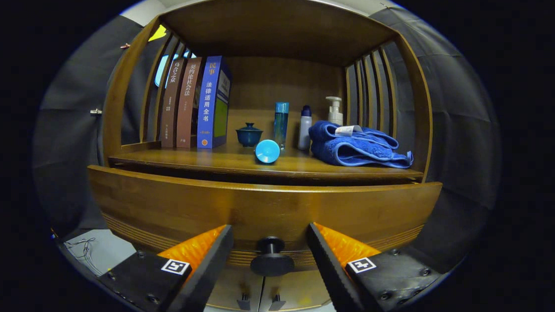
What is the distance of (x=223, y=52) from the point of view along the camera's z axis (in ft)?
1.437

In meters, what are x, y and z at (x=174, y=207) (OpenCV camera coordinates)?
(-0.099, 0.057, 0.128)

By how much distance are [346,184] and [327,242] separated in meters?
0.091

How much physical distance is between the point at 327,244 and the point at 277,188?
68mm

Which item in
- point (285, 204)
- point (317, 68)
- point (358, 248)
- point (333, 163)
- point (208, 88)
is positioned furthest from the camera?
point (317, 68)

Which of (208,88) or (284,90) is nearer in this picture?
(208,88)

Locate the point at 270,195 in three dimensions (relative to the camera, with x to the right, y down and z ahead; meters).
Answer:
(-0.006, 0.038, 0.133)

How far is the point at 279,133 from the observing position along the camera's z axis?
1.428 feet

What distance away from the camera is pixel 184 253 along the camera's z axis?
78 millimetres

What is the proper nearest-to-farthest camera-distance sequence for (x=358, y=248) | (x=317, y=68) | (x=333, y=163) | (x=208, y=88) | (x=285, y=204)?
(x=358, y=248) < (x=285, y=204) < (x=333, y=163) < (x=208, y=88) < (x=317, y=68)

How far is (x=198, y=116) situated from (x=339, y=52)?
19.06 inches

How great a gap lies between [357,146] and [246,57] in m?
0.521

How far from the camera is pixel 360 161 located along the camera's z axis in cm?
22.4

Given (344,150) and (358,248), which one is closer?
(358,248)

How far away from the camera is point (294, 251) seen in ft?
0.473

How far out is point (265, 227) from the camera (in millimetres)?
138

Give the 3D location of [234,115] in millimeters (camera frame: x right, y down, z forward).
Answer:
(-141, -158, 517)

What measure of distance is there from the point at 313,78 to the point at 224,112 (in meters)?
0.337

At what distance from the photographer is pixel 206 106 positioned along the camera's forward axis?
1.116 feet

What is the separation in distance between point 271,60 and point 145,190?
1.910ft

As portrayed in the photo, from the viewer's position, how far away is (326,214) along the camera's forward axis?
14.1 cm

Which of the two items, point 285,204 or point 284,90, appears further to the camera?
point 284,90

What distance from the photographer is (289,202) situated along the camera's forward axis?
0.444ft
